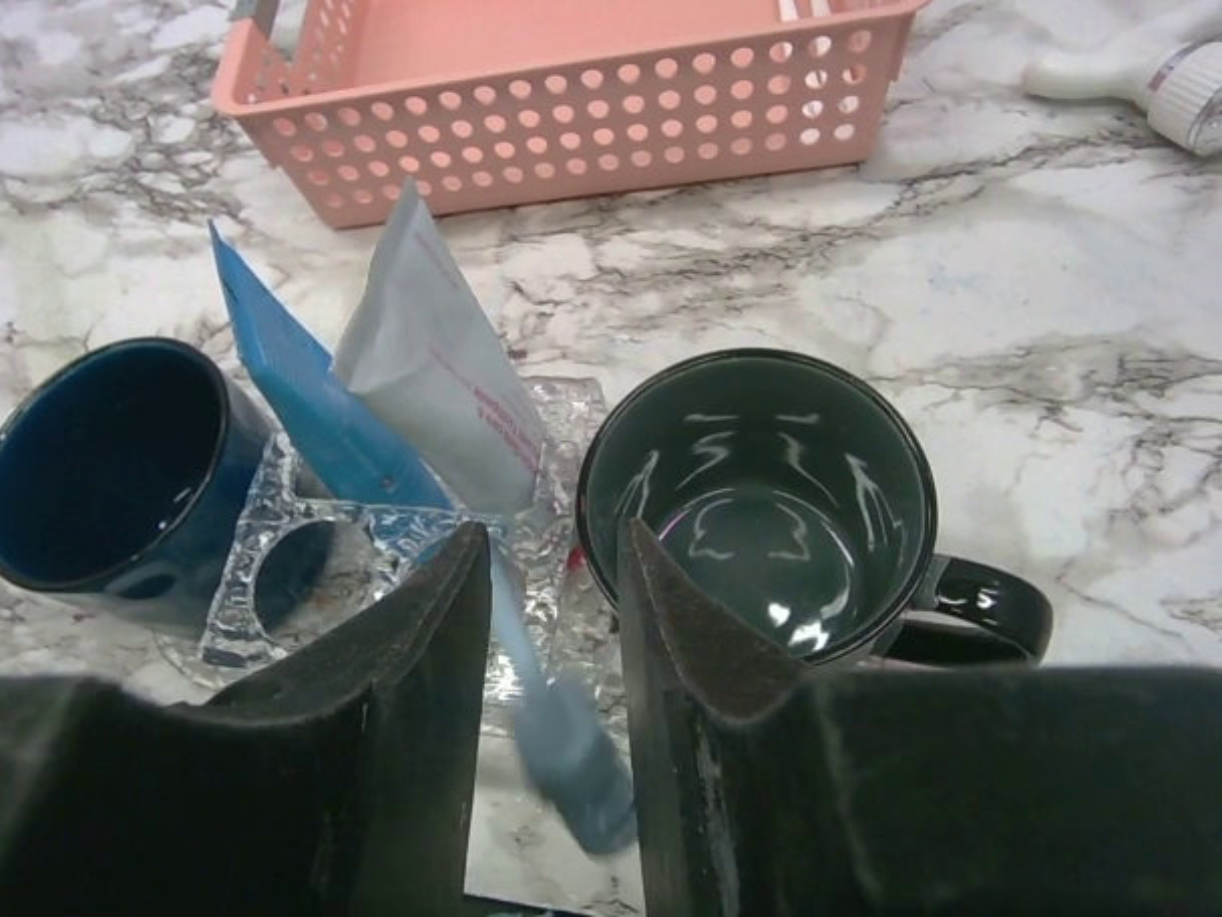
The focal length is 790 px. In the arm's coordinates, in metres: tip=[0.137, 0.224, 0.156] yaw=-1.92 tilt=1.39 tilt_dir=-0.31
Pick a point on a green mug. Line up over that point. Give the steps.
Green mug: at (776, 475)
Where the gripper would land: (654, 698)
Offset right in the picture: about 0.049 m
Offset up in the picture: about 0.061 m
Picture right, in the arm's axes = (cos(yaw), sin(yaw)) = (cos(-1.92), sin(-1.92)) = (-0.342, -0.940)
Picture up, in the arm's axes = (-sin(yaw), cos(yaw)) = (0.940, -0.342)
Move = offset right * picture right + offset up * picture up = 0.049 * (-0.342, -0.940) + 0.061 * (0.940, -0.342) = (0.041, -0.067) m
Goal = tip + move = (0.137, 0.224) + (0.041, -0.067) = (0.178, 0.157) m
Length of the move = sqrt(0.041^2 + (-0.067)^2) = 0.079 m
Already lined up (within 0.02 m)? 0.079 >= 0.02, so no
